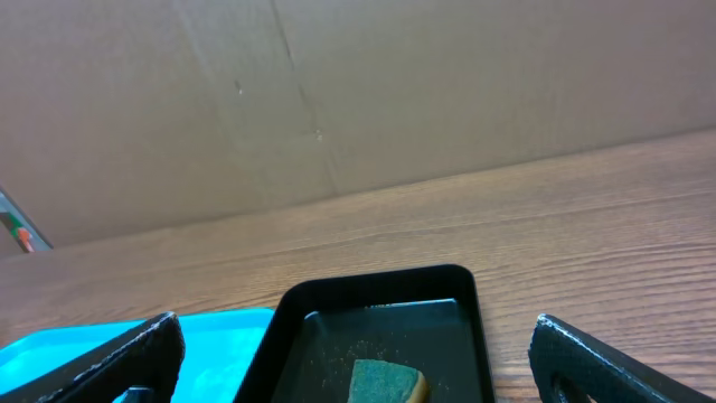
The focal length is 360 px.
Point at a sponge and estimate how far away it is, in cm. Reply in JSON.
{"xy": [386, 382], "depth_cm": 25.9}
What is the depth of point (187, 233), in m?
0.710
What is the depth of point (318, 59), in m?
0.550
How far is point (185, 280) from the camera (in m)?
0.538
